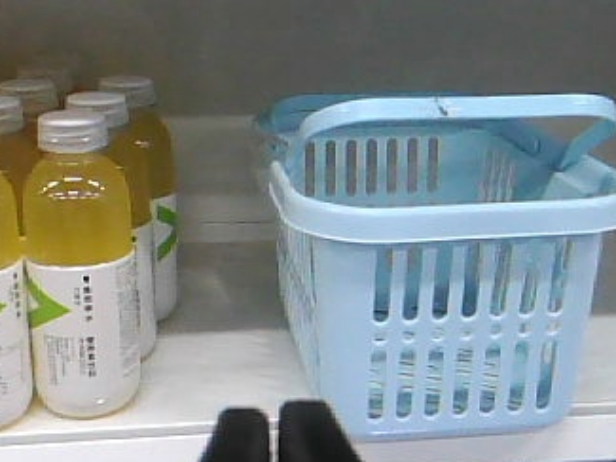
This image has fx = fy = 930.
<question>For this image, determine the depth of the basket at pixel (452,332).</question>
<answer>0.525 m.</answer>
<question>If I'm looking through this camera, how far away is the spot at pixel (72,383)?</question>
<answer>0.554 m.</answer>
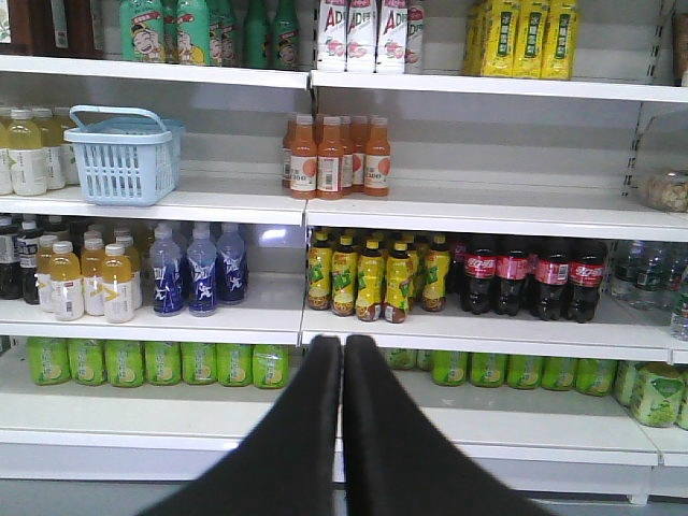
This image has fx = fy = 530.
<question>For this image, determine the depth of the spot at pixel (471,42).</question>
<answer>1.323 m.</answer>
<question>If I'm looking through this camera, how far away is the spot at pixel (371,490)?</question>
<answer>0.064 m.</answer>
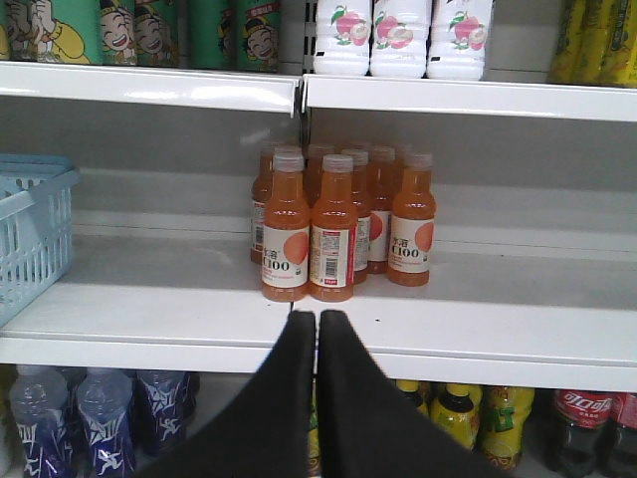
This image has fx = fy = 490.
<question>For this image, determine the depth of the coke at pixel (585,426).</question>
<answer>0.745 m.</answer>
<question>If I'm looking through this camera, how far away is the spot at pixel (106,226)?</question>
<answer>0.882 m.</answer>
